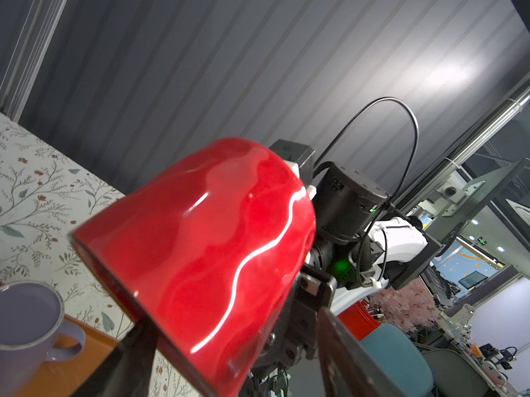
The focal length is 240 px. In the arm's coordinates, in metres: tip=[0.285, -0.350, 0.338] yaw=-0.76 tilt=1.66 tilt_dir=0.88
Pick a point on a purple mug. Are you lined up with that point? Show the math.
Purple mug: pixel (4, 342)
Spot straight below the gripper: (234, 323)
Offset right in the image ≈ -0.104 m
Offset up in the image ≈ 0.093 m (measured in the arm's xy plane; from this camera angle, the point appears below the landing spot)
Image right, in the arm's axes = (cos(yaw), sin(yaw)) = (cos(-0.76), sin(-0.76)) = (0.725, -0.689)
Image up, in the arm's axes = (-sin(yaw), cos(yaw)) = (0.689, 0.725)
Move = offset right * image right + offset up * image up = -0.104 * (0.725, -0.689) + 0.093 * (0.689, 0.725) = (-0.011, 0.139) m
Target = tip + move = (0.285, -0.350) + (-0.011, 0.139) = (0.274, -0.211) m
Length of the move = sqrt((-0.011)^2 + 0.139^2) = 0.139 m
Lined up (within 0.02 m)? 0.139 >= 0.02, so no
